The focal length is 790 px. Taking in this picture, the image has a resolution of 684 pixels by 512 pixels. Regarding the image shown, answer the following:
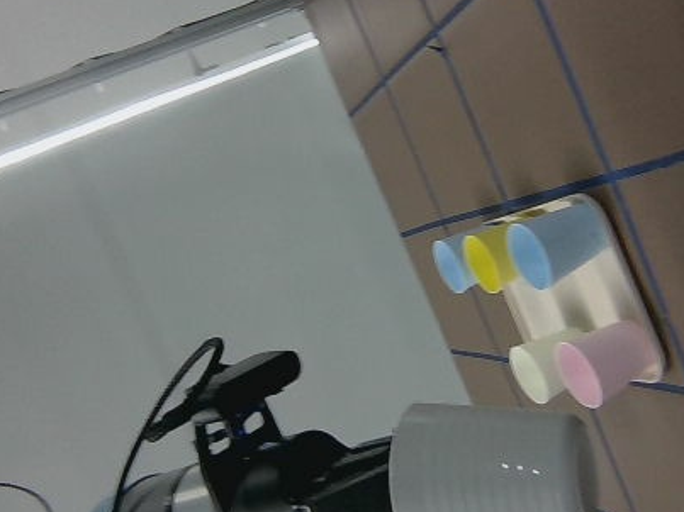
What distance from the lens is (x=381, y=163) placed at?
1.400 meters

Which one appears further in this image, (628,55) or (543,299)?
(543,299)

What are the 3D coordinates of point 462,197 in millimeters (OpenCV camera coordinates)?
(173, -84, 1128)

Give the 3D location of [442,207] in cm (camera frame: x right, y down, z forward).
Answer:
(15.4, -7.4, 121.1)

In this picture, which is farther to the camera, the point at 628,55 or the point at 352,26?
the point at 352,26

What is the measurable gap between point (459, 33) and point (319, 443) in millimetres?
639

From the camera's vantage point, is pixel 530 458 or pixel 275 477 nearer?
pixel 530 458

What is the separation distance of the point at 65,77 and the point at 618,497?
1.112 metres

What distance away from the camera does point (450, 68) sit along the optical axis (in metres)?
0.994

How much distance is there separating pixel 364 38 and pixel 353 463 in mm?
930

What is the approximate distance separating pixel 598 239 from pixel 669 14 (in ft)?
0.846

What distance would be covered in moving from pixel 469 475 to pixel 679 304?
0.497m

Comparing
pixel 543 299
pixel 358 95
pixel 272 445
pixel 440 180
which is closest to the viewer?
pixel 272 445

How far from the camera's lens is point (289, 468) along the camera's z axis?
1.380ft

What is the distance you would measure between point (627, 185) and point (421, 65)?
0.407m

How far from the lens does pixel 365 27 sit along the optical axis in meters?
1.196

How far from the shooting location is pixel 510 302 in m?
1.107

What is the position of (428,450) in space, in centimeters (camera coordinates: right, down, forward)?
(3.9, 8.8, 35.4)

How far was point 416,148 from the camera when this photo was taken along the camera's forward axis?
1208 mm

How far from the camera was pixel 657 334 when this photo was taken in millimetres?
809

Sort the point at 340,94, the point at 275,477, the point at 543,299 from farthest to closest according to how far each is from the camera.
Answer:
the point at 340,94 → the point at 543,299 → the point at 275,477

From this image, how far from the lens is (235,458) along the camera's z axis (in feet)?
1.471

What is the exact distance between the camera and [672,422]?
2.805ft
